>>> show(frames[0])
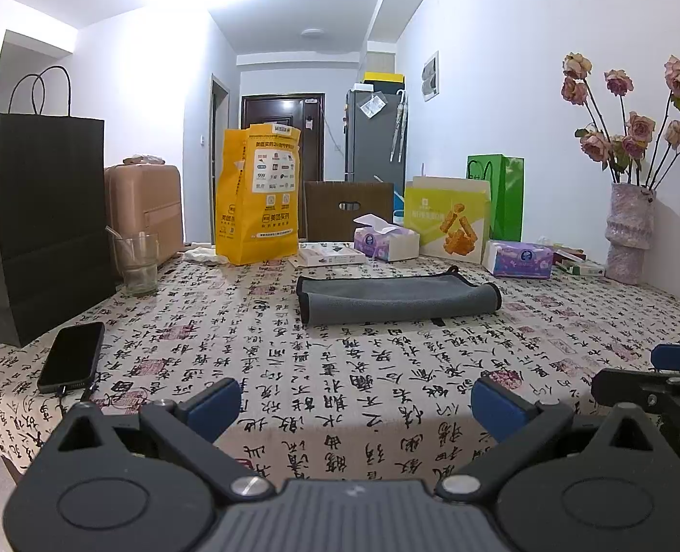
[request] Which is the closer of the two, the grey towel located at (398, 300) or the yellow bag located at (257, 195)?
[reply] grey towel
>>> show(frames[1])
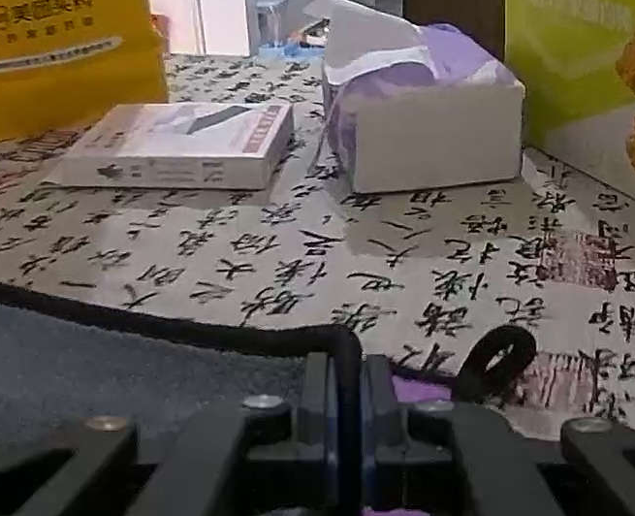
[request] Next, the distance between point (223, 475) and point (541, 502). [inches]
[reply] 1.4
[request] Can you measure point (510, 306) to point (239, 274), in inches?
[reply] 5.0
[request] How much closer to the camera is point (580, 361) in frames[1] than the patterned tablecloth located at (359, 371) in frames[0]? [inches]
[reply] 3.4
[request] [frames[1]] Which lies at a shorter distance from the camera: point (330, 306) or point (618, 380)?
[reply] point (618, 380)
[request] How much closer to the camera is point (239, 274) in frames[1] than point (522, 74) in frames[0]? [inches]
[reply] 35.2
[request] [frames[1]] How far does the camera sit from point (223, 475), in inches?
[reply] 3.1
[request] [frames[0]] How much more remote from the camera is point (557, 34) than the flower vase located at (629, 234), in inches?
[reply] 11.3
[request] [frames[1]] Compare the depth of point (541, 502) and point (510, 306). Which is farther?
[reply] point (510, 306)
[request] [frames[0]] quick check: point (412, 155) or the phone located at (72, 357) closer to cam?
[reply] phone located at (72, 357)
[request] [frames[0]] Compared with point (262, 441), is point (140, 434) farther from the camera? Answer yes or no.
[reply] No.
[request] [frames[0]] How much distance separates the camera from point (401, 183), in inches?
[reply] 137.1
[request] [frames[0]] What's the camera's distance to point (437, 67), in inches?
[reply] 89.0
